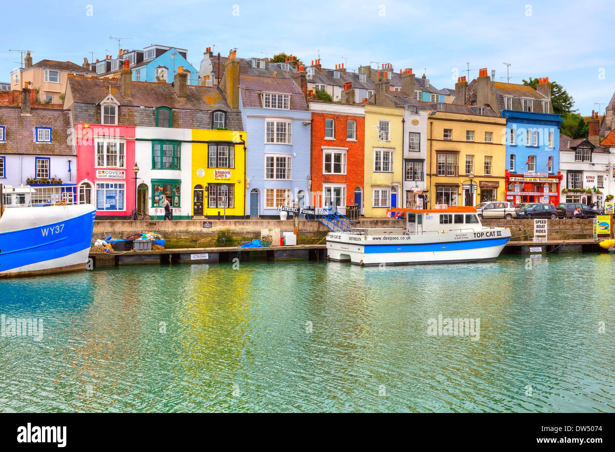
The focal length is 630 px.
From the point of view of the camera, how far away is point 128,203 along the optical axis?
149 feet

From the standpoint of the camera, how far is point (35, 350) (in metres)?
19.1

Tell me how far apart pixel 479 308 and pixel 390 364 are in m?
9.73

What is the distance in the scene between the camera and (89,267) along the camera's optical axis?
1416 inches

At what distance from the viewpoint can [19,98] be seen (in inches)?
2013

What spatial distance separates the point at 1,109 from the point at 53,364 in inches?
1243

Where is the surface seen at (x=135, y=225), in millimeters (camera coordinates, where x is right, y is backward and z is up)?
(-10662, -39256, 61)

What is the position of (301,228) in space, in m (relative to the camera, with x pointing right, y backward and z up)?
(-0.41, -44.38, -0.17)

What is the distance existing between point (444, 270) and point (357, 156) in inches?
716

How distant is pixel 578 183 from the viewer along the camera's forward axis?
65.2 meters

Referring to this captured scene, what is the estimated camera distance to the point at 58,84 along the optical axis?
249 feet

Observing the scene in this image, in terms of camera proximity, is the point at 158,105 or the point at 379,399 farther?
the point at 158,105

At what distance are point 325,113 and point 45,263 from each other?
2673 cm

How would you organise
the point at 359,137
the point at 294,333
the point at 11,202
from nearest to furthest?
the point at 294,333 → the point at 11,202 → the point at 359,137

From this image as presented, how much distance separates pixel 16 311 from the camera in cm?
2460

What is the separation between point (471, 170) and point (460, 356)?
42942 mm

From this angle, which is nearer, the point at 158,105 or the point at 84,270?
the point at 84,270

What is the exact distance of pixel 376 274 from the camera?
36340mm

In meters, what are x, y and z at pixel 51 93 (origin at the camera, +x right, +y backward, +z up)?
(-29.87, -73.93, 15.48)

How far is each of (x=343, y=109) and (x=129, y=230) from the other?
21.9 m

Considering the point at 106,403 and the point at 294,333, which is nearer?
the point at 106,403

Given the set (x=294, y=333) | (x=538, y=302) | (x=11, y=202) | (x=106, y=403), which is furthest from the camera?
(x=11, y=202)
